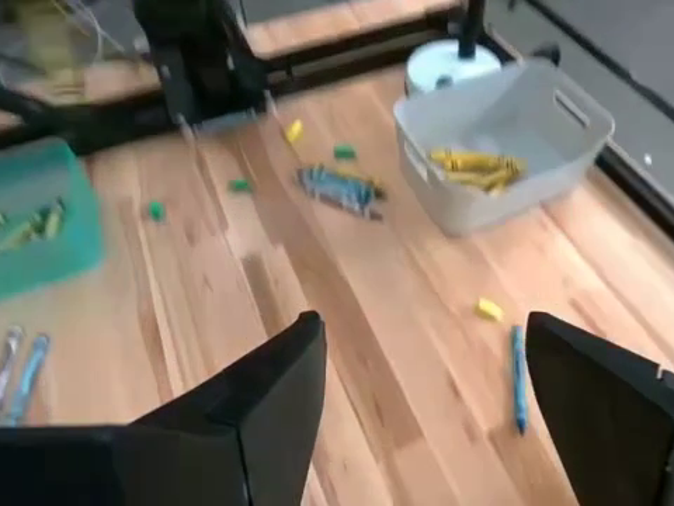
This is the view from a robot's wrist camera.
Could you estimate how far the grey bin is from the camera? 52.2 cm or so.
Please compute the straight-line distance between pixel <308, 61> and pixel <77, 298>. Straight line: 40.8 cm.
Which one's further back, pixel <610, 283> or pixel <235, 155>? Pixel <235, 155> is more distant.
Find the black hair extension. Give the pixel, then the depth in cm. I don't see the black hair extension anywhere in the frame.
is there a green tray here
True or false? True
